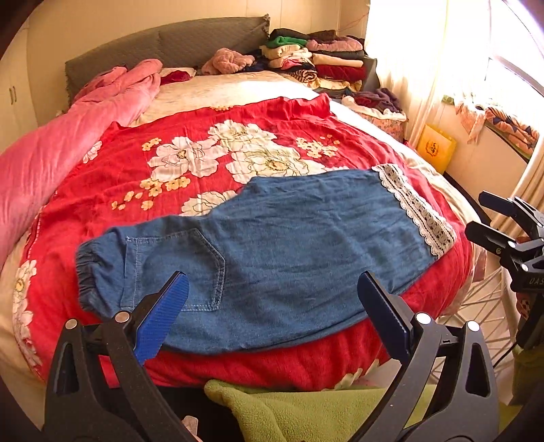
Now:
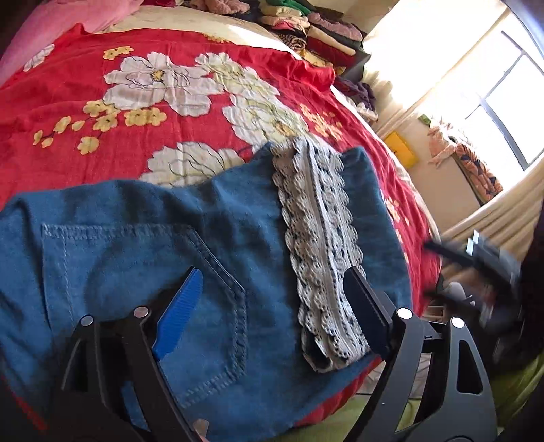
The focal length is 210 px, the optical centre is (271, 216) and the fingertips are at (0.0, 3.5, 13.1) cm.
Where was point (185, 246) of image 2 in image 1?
[194, 240]
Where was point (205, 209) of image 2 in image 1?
[203, 219]
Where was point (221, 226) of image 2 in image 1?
[212, 228]
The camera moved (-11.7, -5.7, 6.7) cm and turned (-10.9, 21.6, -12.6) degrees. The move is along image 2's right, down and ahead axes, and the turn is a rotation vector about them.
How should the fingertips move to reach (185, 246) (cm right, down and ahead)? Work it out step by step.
Match in image 1: (194, 240)
Lens distortion: small
With the camera's turn undone = (194, 240) rotated by (10.9, -21.6, 12.6) degrees = (84, 168)
Parallax in x = 84 - 185 = -101 px
Pixels from centre = 84 - 271 = -187 px
Depth = (focal length × move right - pixels from centre × move ahead) / parallax = (210 × (-11.7) - (-187) × 6.7) / (-101) = (-2457 - (-1252.9)) / (-101) = -1204.1 / (-101) = 11.9 cm
Right of the camera ≈ -5.3 cm
Down from the camera ≈ 1.8 cm
Offset = (right, down, depth) - fingertips = (-5.3, 1.8, 11.9) - (0.0, 3.5, 13.1) = (-5.3, -1.7, -1.2) cm
Would closing now pinch that exact spot? no
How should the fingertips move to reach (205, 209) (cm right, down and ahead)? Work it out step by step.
Match in image 1: (203, 219)
Lens distortion: small
With the camera's turn undone = (203, 219) rotated by (10.9, -21.6, 12.6) degrees = (101, 145)
Parallax in x = 101 - 205 = -104 px
Pixels from centre = 101 - 271 = -170 px
Depth = (focal length × move right - pixels from centre × move ahead) / parallax = (210 × (-11.7) - (-170) × 6.7) / (-104) = (-2457 - (-1139)) / (-104) = -1318 / (-104) = 12.7 cm
Right of the camera = (x - centre x) × depth / focal length = (205 - 271) × 12.7 / 210 = -4.0 cm
Down from the camera = (y - centre y) × depth / focal length = (209 - 216) × 12.7 / 210 = -0.4 cm
Offset = (right, down, depth) - fingertips = (-4.0, -0.4, 12.7) - (0.0, 3.5, 13.1) = (-4.0, -3.9, -0.4) cm
Would closing now pinch that exact spot? no
